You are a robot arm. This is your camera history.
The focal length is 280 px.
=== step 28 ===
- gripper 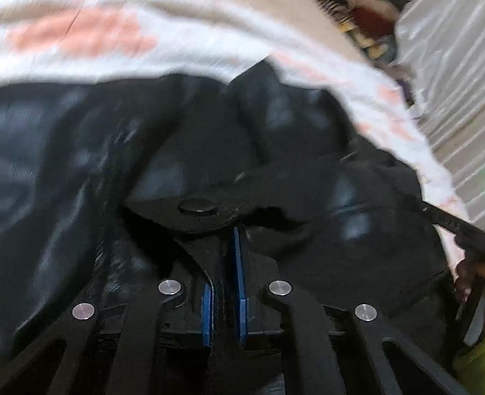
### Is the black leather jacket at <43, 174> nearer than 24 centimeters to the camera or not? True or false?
True

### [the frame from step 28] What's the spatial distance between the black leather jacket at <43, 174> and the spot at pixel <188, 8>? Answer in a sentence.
The distance is about 29.8 centimeters.

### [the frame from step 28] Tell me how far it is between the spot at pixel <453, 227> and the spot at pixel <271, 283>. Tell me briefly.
Around 28.2 centimeters.

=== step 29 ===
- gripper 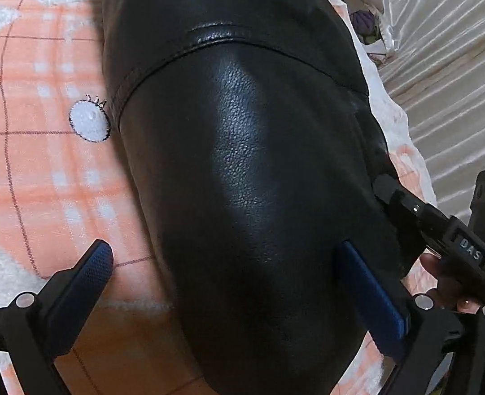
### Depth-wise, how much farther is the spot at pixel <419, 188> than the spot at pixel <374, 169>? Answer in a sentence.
The spot at pixel <419, 188> sits 24.5 centimeters further back.

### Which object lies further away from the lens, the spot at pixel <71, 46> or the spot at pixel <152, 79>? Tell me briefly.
The spot at pixel <71, 46>.

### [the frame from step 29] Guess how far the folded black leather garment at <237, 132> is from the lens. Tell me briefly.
About 8.8 centimeters.

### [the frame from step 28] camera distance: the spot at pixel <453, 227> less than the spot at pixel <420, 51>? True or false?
True

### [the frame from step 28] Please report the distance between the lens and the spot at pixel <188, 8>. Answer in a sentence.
The depth is 29.2 centimeters.

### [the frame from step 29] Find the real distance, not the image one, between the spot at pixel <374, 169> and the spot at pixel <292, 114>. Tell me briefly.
9.2 centimeters

